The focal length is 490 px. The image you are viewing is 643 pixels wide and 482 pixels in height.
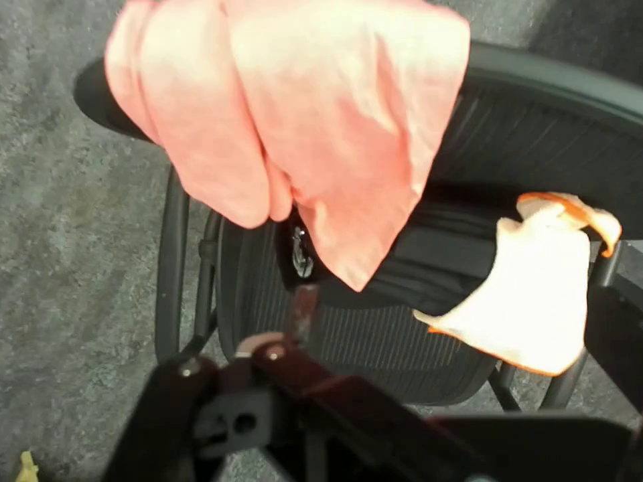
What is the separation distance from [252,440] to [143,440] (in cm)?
3.4

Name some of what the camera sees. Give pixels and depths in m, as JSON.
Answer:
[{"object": "seat", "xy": [379, 341], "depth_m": 0.935}, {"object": "pale cloth", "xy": [543, 302], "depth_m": 0.421}, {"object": "black bag", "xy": [446, 250], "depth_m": 0.399}]

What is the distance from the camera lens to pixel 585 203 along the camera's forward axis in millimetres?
392

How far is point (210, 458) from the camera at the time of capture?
0.366ft

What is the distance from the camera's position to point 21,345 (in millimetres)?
1558

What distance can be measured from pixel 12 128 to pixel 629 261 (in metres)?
1.640

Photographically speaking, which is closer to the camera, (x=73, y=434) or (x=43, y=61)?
(x=43, y=61)

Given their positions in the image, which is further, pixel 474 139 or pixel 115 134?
pixel 115 134

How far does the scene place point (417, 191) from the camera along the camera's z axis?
36.4cm

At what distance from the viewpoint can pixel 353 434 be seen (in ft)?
0.271

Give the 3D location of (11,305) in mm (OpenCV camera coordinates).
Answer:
(-909, 191, 1514)

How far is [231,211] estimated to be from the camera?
0.372 m

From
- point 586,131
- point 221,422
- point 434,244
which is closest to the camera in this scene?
point 221,422

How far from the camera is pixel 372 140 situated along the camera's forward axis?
308mm

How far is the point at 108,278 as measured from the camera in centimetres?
144.9

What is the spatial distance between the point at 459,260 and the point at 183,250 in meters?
0.379

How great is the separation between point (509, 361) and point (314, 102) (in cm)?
34.0

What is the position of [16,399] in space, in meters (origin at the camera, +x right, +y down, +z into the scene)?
(-0.964, 0.503, 1.629)
